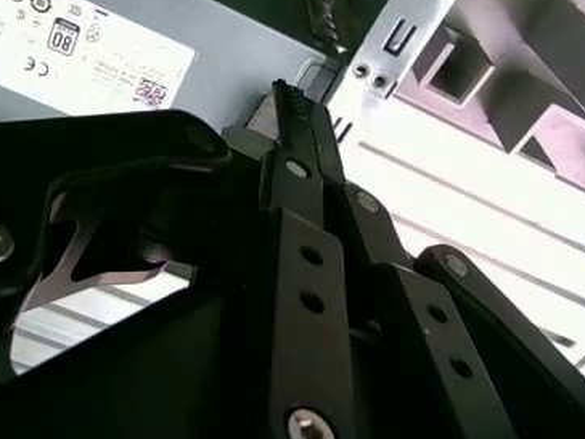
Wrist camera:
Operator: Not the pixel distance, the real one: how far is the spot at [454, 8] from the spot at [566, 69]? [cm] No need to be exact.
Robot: 7 cm.
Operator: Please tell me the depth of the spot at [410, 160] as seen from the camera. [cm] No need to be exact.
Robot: 42 cm.
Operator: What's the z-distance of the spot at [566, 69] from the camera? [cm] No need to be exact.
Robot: 32 cm.
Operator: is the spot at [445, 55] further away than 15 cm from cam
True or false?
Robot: True.
